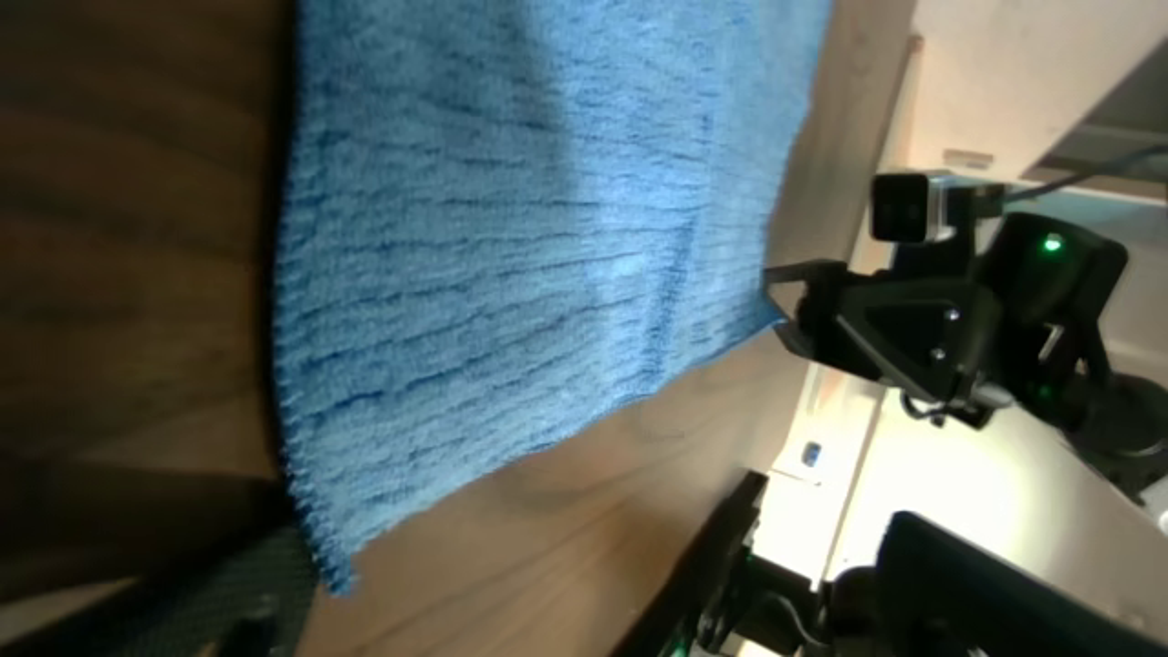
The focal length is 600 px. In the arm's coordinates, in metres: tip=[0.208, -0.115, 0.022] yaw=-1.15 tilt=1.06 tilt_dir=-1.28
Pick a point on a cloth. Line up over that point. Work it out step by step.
Cloth: pixel (541, 143)
Where the gripper would land: (407, 454)
Error right in the picture: about 0.050 m
Error up in the picture: about 0.046 m
Picture right, in the arm's axes = (cos(yaw), sin(yaw)) = (cos(-1.15), sin(-1.15)) = (0.408, -0.913)
Picture up, in the arm's axes = (-sin(yaw), cos(yaw)) = (0.913, 0.408)
Move = error right * picture right + error up * picture up = 0.050 * (0.408, -0.913) + 0.046 * (0.913, 0.408) = (0.062, -0.027) m
Goal = tip + move = (0.208, -0.115) + (0.062, -0.027) = (0.270, -0.142) m
Length of the move = sqrt(0.062^2 + (-0.027)^2) = 0.068 m
Lined up before moving (within 0.02 m)? 0.068 >= 0.02, so no
